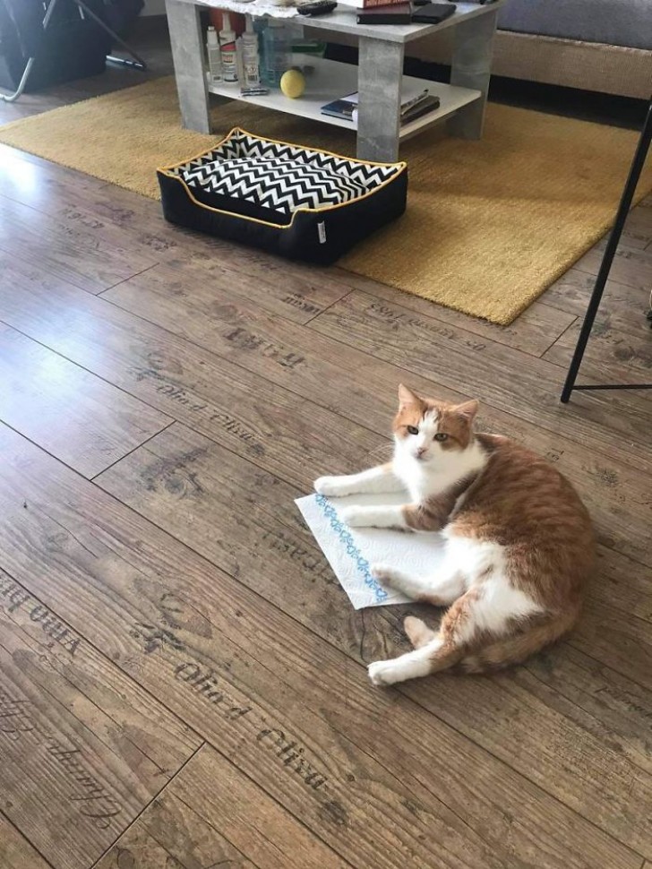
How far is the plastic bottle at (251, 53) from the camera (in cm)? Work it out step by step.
Endpoints: (248, 15), (250, 91)
Real size ≈ 30.6 cm
Size in pixels = sqrt((250 - 248)^2 + (91 - 15)^2) = 76 px
Focal length ≈ 690 px
Depth = focal length * real size / size in pixels = 690 * 30.6 / 76 = 277.8 cm
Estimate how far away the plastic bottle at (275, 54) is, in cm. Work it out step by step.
Endpoints: (277, 21), (271, 88)
Real size ≈ 28.3 cm
Size in pixels = sqrt((277 - 271)^2 + (88 - 21)^2) = 67 px
Depth = focal length * real size / size in pixels = 690 * 28.3 / 67 = 291.4 cm
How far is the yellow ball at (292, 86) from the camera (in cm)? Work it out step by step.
Endpoints: (292, 68), (292, 99)
Real size ≈ 12.3 cm
Size in pixels = 99 - 68 = 31 px
Depth = focal length * real size / size in pixels = 690 * 12.3 / 31 = 273.8 cm
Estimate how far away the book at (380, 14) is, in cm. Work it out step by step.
Endpoints: (356, 18), (411, 12)
Real size ≈ 18.7 cm
Size in pixels = sqrt((411 - 356)^2 + (18 - 12)^2) = 55 px
Depth = focal length * real size / size in pixels = 690 * 18.7 / 55 = 234.6 cm
